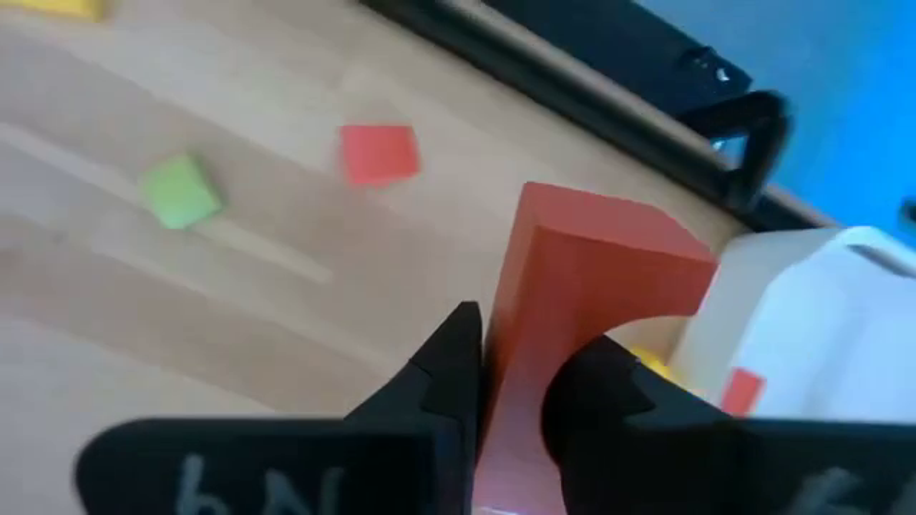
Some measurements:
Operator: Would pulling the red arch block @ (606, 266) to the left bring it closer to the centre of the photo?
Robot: Yes
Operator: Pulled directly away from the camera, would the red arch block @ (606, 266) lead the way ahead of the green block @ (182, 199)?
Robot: No
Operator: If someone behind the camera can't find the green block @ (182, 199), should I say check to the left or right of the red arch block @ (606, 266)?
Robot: Left
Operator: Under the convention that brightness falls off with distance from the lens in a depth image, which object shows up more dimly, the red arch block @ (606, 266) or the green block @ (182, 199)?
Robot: The green block
